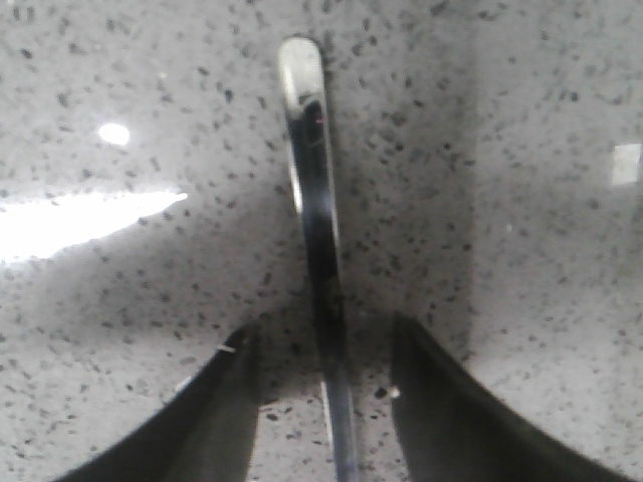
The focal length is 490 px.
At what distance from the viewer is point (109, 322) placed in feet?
0.374

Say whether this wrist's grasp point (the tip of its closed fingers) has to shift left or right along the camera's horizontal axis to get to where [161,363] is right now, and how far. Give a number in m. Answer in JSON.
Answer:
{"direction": "left", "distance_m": 0.041}

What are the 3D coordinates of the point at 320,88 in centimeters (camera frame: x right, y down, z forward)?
(0.1, -2.9, 10.3)

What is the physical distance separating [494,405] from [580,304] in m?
0.066

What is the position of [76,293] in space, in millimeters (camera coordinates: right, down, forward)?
(-54, 14, 111)

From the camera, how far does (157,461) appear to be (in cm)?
6.6

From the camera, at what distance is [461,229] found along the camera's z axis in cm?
11.9

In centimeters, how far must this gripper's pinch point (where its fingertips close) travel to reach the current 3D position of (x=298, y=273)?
2.3

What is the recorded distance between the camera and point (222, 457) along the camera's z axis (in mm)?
81

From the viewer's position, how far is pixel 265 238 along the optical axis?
113 millimetres

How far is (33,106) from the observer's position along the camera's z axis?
0.321ft

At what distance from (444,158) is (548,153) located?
2.5cm

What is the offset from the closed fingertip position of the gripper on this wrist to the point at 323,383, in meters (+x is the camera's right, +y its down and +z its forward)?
(-0.002, 0.007, 0.011)

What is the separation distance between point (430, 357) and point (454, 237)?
0.117 ft

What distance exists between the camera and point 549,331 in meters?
0.132

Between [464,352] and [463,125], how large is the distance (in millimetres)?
60

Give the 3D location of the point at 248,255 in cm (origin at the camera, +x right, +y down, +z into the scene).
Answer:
(-1.6, 0.6, 11.4)

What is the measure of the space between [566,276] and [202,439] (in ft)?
0.326

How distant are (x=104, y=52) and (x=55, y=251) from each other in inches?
1.70

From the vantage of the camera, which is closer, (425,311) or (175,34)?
(175,34)

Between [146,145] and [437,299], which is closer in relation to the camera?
[146,145]

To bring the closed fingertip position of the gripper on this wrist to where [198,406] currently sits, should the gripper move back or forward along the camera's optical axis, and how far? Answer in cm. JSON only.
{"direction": "back", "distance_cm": 3.6}

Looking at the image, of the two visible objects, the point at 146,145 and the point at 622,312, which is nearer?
the point at 146,145

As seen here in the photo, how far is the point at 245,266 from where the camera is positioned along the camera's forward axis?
0.114 metres

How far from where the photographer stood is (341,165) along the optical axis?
4.35 inches
